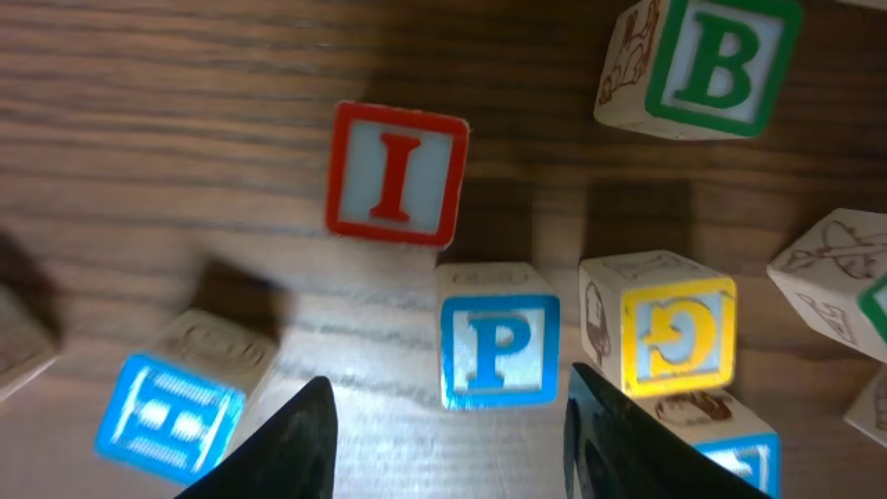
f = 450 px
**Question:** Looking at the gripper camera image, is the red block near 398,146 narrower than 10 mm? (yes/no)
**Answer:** no

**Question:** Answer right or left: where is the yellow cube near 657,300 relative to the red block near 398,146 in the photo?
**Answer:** right

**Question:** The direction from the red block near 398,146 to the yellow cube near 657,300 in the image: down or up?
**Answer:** down

